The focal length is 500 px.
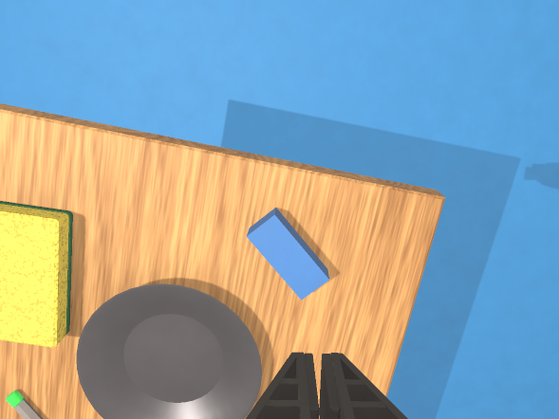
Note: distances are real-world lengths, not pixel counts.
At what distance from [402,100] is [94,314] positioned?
103.1 cm

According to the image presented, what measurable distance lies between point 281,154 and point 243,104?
159 mm

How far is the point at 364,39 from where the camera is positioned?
1.205 m

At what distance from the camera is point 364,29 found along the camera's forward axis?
120.0 cm

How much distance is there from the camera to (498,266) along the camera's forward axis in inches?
52.84

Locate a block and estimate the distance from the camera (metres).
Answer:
[288,253], 0.361 metres

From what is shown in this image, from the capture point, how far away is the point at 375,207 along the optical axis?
371 mm

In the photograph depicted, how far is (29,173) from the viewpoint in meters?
0.374

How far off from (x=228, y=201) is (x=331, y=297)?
0.111 metres

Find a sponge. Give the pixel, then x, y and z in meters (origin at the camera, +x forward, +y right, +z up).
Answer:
[18,272], at (0.367, -0.192, -0.047)

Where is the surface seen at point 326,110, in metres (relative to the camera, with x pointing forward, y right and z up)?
(1.252, 0.118, 0.250)

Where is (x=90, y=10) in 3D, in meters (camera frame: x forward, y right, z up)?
(1.212, -0.457, 0.482)

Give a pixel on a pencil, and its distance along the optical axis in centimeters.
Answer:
(32, 418), 42.0 centimeters

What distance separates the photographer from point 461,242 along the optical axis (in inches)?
52.29

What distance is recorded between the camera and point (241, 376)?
39.9cm

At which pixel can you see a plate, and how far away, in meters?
(169,365), 0.408 meters

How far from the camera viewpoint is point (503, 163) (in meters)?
1.270
